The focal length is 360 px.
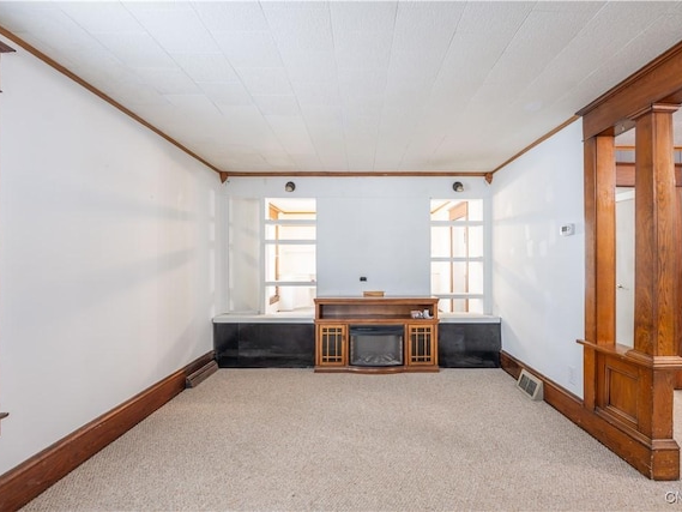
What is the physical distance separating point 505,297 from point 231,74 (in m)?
3.92

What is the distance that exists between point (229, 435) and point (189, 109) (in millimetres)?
2592

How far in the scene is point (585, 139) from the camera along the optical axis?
2.94m

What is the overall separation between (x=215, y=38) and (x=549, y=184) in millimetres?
3128

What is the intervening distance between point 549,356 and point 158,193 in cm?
403

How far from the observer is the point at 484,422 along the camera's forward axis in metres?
3.07

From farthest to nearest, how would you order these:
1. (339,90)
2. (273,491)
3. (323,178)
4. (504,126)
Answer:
(323,178)
(504,126)
(339,90)
(273,491)

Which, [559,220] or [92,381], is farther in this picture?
[559,220]

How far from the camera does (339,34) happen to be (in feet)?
6.28

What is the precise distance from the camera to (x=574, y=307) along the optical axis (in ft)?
10.3

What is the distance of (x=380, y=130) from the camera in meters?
3.35

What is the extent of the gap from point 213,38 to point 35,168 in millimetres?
1274

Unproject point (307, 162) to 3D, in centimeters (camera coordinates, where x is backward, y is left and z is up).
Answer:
(-447, 42, 116)

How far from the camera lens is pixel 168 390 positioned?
11.3 feet

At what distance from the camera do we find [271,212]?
7138 mm

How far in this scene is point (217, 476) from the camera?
2249 millimetres

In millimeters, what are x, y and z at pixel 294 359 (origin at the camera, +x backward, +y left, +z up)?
(-4689, 614, -1339)

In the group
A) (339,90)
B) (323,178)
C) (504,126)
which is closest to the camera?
(339,90)

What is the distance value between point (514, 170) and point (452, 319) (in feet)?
6.39

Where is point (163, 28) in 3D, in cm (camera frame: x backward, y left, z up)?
(-184, 92, 117)

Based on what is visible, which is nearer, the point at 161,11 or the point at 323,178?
the point at 161,11

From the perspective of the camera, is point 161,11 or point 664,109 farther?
point 664,109

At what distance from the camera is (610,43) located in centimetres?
204
